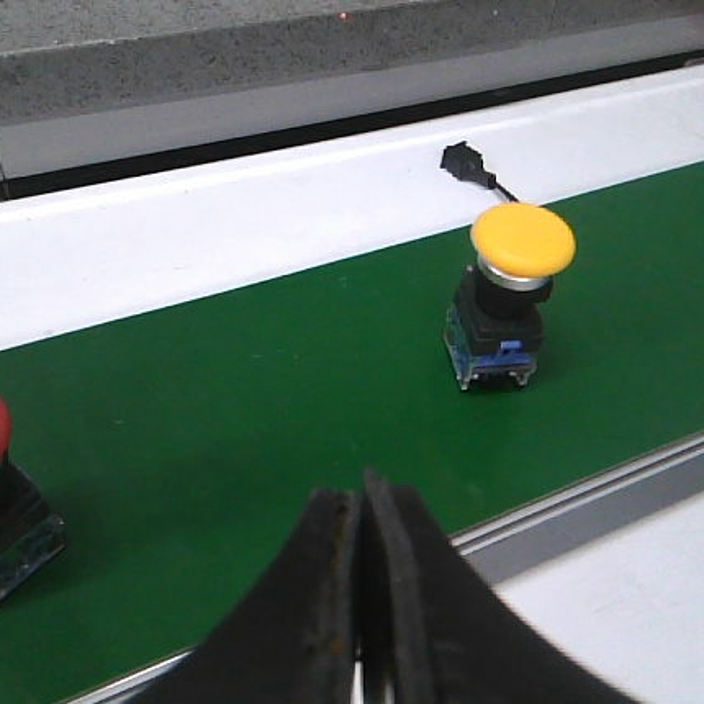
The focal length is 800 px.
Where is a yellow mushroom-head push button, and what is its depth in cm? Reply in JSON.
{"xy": [524, 244], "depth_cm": 28.8}
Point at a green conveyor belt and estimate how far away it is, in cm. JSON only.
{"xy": [179, 429], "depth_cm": 31.3}
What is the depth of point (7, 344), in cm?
41.9
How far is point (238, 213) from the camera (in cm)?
50.1
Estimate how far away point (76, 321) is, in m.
0.433
